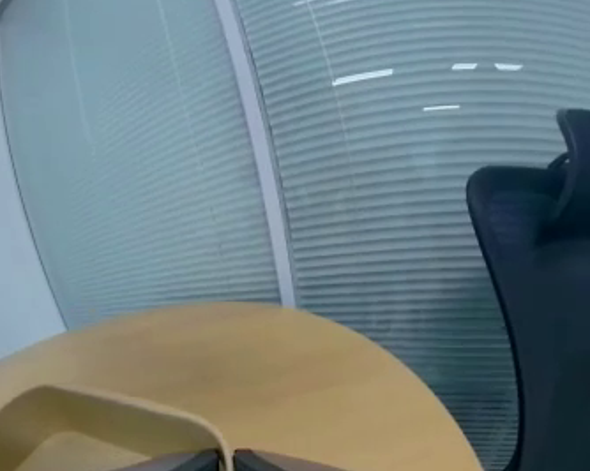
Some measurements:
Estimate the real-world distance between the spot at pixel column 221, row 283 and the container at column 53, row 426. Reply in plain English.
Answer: Between the spot at pixel column 221, row 283 and the container at column 53, row 426, the distance is 55.5 cm.
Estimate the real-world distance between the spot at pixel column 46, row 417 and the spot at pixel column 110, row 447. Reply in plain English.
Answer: Between the spot at pixel column 46, row 417 and the spot at pixel column 110, row 447, the distance is 4.9 cm.
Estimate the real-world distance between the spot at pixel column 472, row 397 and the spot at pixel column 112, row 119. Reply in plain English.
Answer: Between the spot at pixel column 472, row 397 and the spot at pixel column 112, row 119, the distance is 117.6 cm.
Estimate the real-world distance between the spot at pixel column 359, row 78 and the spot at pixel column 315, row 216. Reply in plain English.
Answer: Between the spot at pixel column 359, row 78 and the spot at pixel column 315, row 216, the distance is 27.9 cm.
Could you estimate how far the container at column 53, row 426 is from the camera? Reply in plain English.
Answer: The distance between the lens and the container at column 53, row 426 is 9.2 cm.
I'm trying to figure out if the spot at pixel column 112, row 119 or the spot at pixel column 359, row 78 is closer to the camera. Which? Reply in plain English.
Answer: The nearer to the camera, of the spot at pixel column 112, row 119 and the spot at pixel column 359, row 78, is the spot at pixel column 359, row 78.
